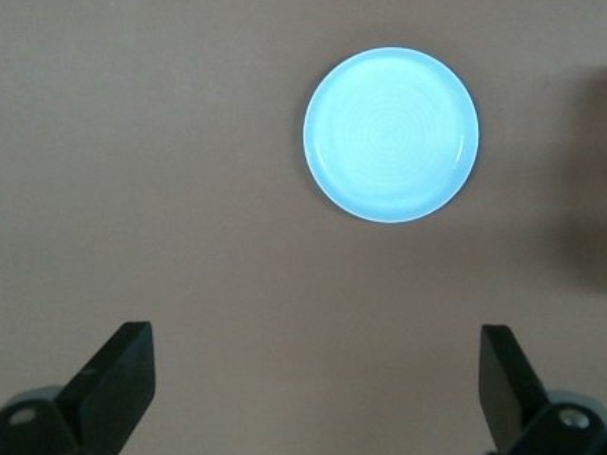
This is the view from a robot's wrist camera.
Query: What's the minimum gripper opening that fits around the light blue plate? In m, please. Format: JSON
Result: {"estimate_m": 0.184}
